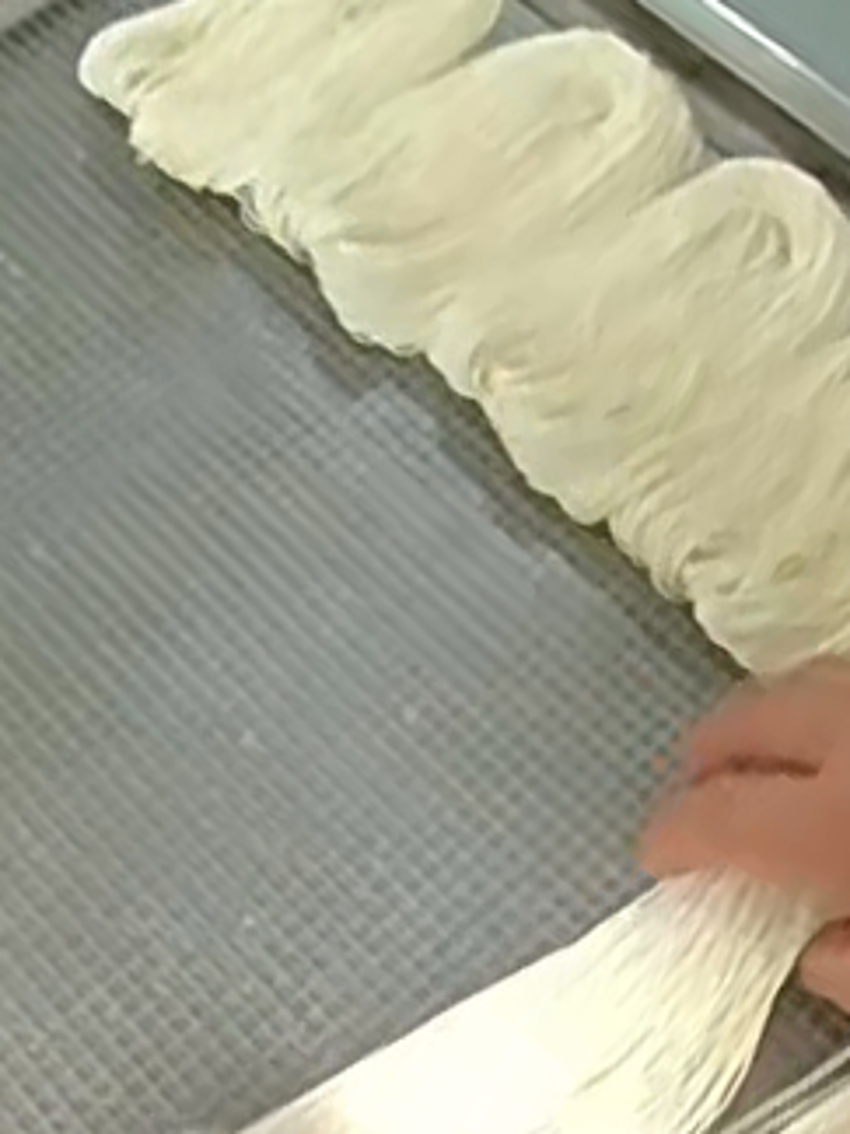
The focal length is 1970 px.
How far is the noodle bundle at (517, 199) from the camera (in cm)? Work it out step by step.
Opposite edges: (321, 296), (659, 67)
Physical span ~ 13.4 cm
Span in pixels = sqrt((659 - 321)**2 + (296 - 67)**2) = 408 px
Depth = focal length * physical span / span in pixels = 1970 * 13.4 / 408 = 64.7 cm
